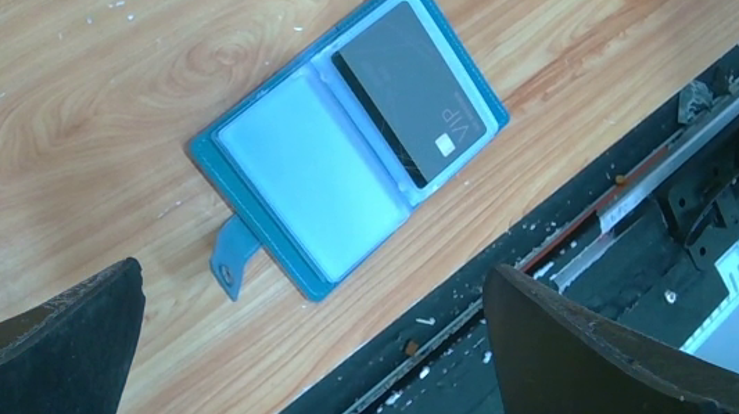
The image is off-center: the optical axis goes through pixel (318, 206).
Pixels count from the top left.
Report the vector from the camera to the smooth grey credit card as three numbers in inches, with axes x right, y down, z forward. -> [1.5, -2.9, 12.2]
